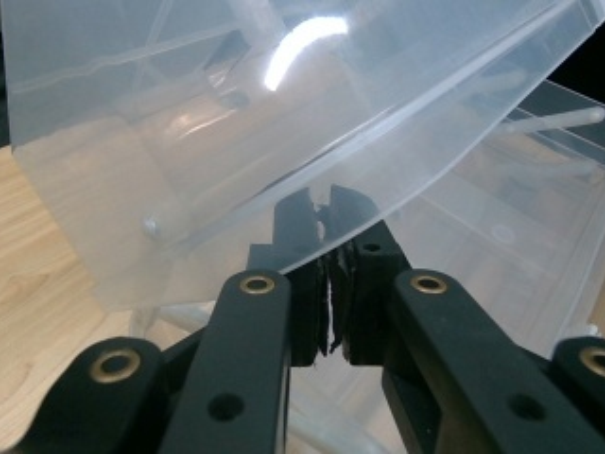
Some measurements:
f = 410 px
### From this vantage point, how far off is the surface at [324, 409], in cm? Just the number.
28.3

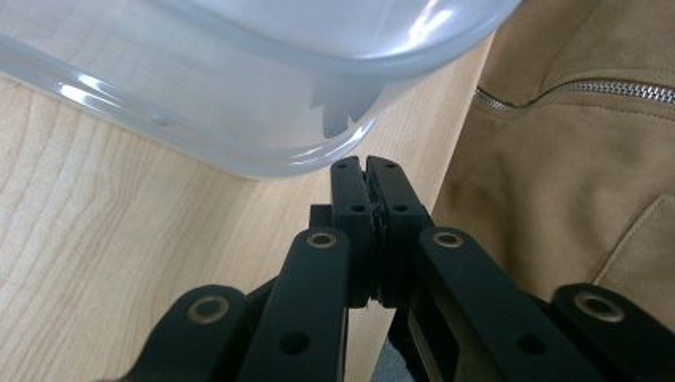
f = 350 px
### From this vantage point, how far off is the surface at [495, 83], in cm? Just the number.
27.8

